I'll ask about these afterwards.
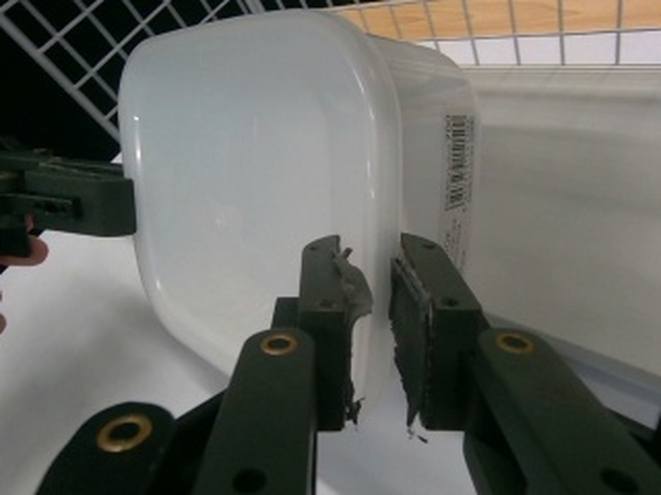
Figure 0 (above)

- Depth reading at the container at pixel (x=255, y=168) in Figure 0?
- around 6 inches
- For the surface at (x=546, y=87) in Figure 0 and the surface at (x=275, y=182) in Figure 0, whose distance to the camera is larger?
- the surface at (x=546, y=87) in Figure 0
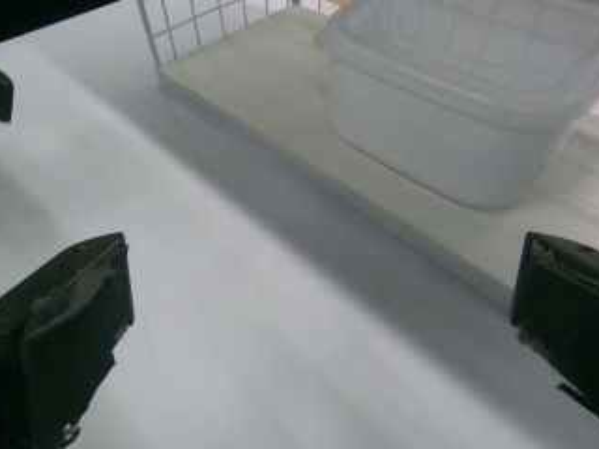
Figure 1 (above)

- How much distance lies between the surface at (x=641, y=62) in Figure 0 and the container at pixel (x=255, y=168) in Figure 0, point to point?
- around 8 inches
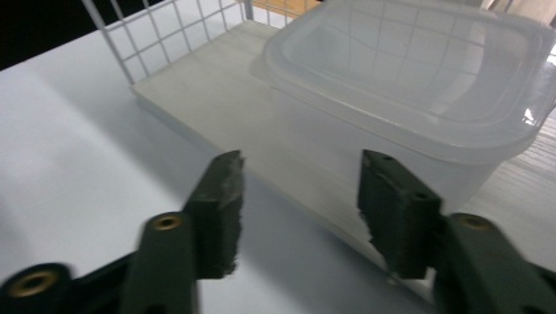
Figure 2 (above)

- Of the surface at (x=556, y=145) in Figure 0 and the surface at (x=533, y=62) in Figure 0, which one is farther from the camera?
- the surface at (x=533, y=62) in Figure 0
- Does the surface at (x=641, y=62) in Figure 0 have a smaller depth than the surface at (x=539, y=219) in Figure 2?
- no
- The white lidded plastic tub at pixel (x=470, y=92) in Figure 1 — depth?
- around 6 inches
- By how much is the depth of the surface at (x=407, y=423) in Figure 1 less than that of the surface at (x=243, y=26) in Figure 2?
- 6 inches
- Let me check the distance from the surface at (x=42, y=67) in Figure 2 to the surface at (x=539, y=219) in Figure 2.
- around 17 inches
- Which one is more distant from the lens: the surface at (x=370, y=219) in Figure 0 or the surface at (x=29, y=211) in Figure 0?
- the surface at (x=29, y=211) in Figure 0
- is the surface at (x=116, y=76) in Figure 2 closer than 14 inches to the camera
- yes
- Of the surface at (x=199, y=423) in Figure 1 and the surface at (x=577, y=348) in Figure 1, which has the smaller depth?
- the surface at (x=577, y=348) in Figure 1
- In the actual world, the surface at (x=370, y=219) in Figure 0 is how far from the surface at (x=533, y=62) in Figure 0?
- around 8 inches
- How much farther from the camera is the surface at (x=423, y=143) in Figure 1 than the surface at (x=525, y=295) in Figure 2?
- 6 inches
